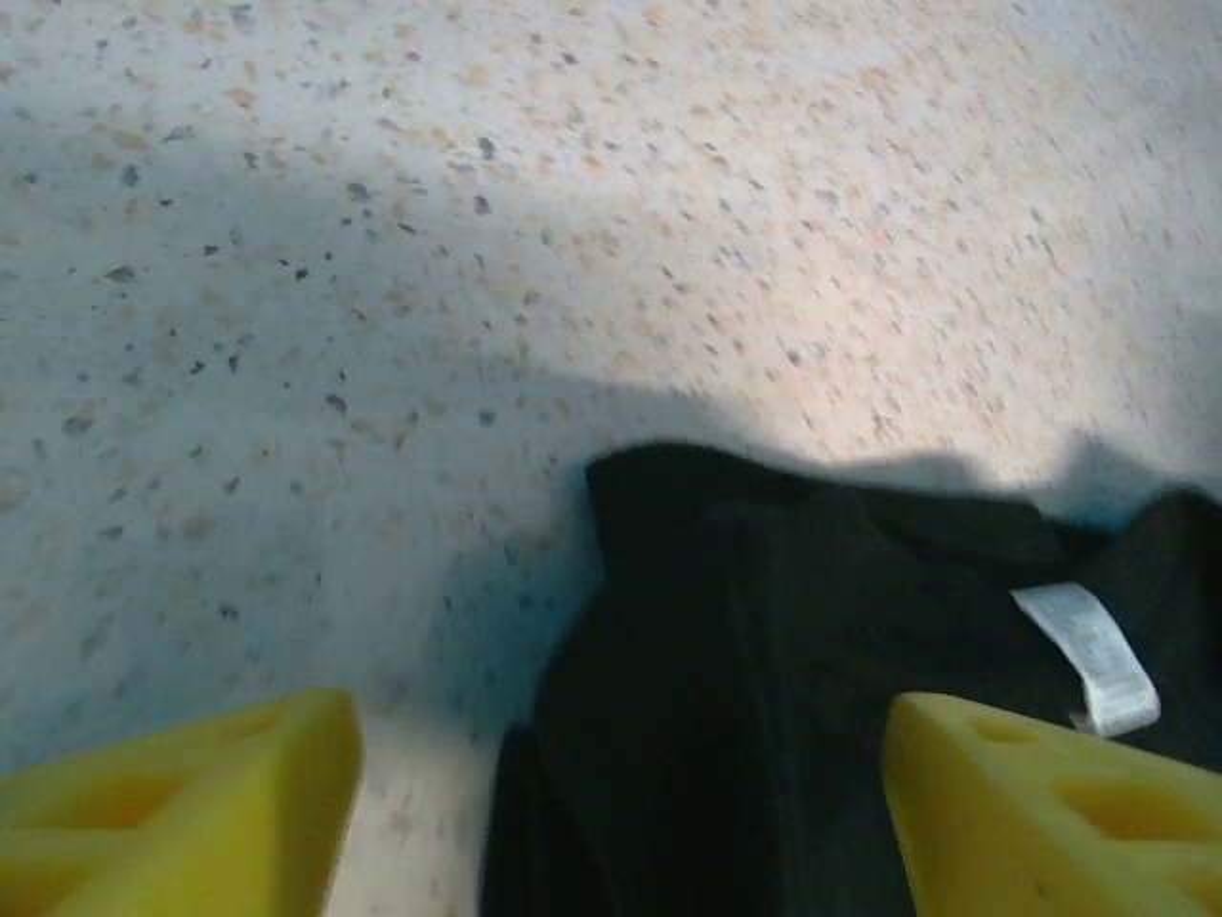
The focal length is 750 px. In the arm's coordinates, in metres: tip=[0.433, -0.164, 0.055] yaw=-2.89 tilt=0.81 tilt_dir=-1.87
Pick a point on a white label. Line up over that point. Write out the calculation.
White label: pixel (1089, 660)
Spot straight below the gripper: (536, 704)
Gap right in the picture ≈ 0.101 m
Gap up in the picture ≈ 0.005 m
Picture right, in the arm's axes = (cos(yaw), sin(yaw)) = (cos(-2.89), sin(-2.89)) = (-0.969, -0.249)
Picture up, in the arm's axes = (-sin(yaw), cos(yaw)) = (0.249, -0.969)
Move = gap right × picture right + gap up × picture up = 0.101 × (-0.969, -0.249) + 0.005 × (0.249, -0.969) = (-0.097, -0.030) m
Goal = tip + move = (0.433, -0.164) + (-0.097, -0.030) = (0.336, -0.194) m
Distance to move = √((-0.097)² + (-0.030)²) = 0.102 m
Already lined up (within 0.02 m)? 0.102 ≥ 0.02, so no
